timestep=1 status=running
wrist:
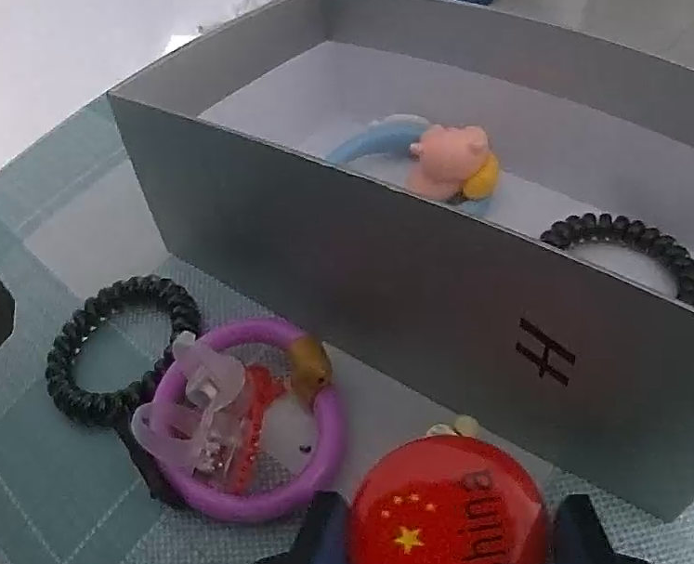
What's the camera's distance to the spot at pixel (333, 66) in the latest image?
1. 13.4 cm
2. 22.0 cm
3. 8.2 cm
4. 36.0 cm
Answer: 2
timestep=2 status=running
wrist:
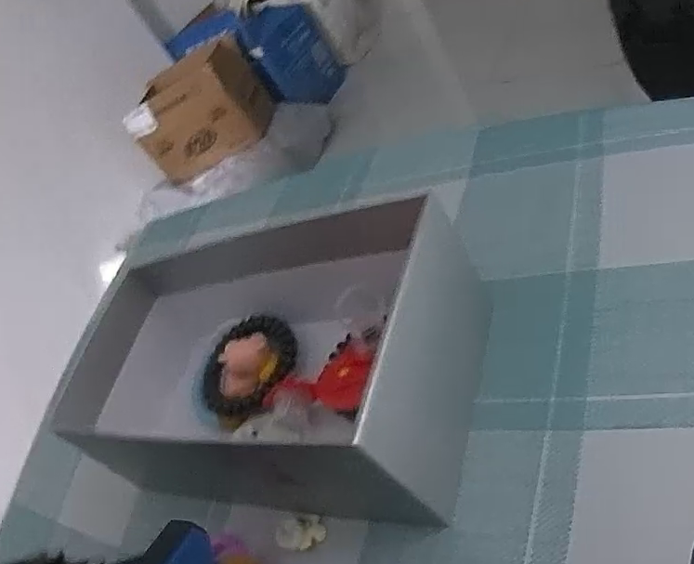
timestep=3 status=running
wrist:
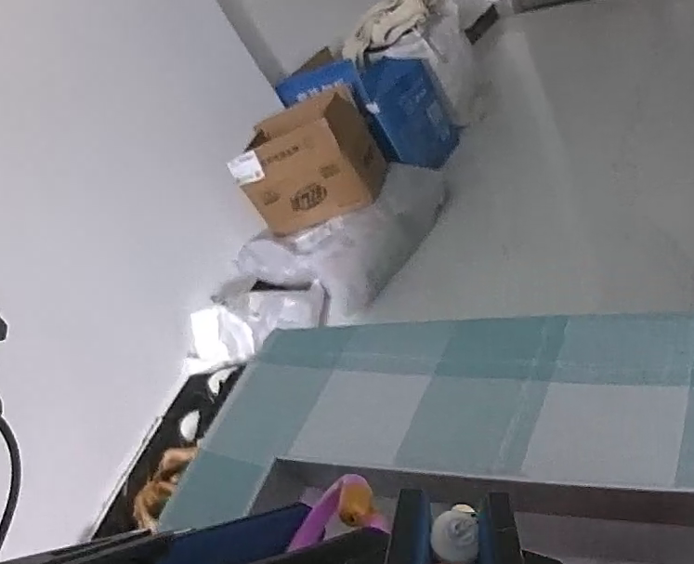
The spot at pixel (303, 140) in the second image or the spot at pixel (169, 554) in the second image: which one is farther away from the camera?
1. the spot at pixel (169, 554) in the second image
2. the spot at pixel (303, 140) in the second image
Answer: 2
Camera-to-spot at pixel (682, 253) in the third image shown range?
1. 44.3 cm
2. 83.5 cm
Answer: 2
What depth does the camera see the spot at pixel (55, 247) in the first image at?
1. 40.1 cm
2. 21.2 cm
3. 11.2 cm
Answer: 2
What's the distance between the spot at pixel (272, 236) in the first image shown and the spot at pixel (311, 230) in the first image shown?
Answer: 1.7 cm.
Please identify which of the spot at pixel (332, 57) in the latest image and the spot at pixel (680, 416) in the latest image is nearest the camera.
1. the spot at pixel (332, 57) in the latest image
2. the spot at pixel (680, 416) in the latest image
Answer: 2
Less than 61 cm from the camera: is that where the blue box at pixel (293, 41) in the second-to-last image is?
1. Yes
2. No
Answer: 2
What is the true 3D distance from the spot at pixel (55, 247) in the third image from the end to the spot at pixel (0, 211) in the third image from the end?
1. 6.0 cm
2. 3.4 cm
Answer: 1
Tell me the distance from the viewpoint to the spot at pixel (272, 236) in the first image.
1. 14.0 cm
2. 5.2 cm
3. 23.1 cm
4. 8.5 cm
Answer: 1
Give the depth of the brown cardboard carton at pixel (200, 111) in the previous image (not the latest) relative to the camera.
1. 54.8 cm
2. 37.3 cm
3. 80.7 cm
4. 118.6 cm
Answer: 4
